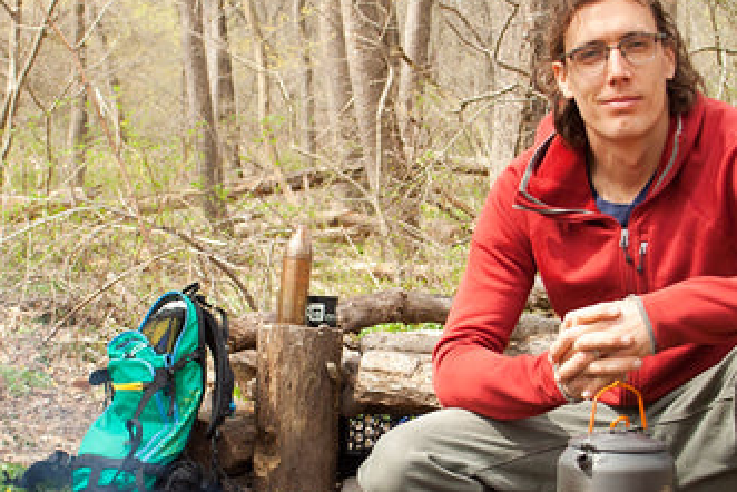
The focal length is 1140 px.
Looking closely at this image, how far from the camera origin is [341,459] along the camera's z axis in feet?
16.4

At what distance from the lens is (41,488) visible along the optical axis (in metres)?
4.40

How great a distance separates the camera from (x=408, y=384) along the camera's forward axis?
462 centimetres

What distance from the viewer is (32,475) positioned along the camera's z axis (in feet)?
14.4

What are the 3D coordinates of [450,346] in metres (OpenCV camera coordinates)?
(0.21, 0.26, 2.94)

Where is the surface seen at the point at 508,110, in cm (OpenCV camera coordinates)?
(85, -81, 693)

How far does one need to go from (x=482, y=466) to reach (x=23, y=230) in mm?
4165

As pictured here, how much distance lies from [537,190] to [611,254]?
10.2 inches

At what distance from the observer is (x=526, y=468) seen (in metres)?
2.84

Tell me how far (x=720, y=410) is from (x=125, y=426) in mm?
2629

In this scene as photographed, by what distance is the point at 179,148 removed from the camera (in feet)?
30.2

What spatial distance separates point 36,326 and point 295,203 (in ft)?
6.51

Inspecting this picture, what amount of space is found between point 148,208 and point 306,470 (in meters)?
3.20

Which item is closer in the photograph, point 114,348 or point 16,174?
point 114,348

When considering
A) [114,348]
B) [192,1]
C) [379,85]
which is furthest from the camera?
[192,1]

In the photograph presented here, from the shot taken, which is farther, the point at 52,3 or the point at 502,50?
the point at 502,50

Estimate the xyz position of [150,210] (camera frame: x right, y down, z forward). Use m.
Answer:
(-1.42, -0.23, 7.41)

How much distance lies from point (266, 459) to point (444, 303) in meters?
1.34

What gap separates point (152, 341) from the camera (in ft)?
15.6

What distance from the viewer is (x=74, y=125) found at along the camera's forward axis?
13.2 m

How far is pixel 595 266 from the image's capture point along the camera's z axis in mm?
2873

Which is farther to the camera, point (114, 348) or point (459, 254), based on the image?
point (459, 254)

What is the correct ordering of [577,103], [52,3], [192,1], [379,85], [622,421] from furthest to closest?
[192,1] > [379,85] > [52,3] > [577,103] > [622,421]
